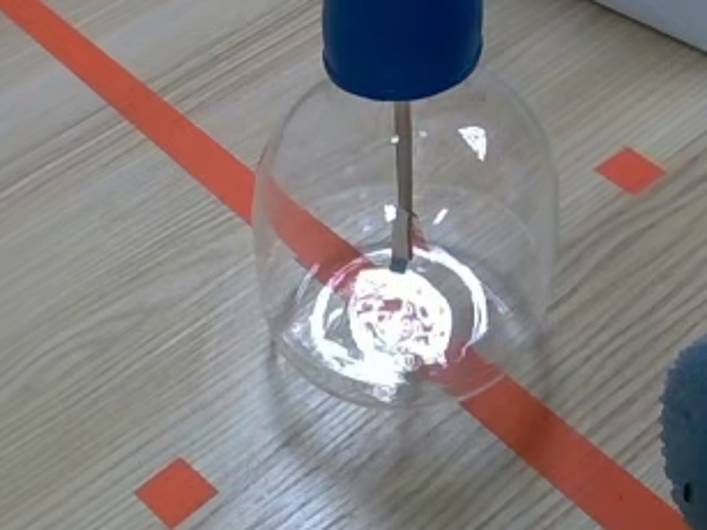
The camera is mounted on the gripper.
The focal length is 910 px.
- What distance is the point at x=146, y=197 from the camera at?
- 0.378 m
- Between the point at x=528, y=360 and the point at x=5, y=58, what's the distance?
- 0.303 m
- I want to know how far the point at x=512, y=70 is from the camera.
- 0.421 m
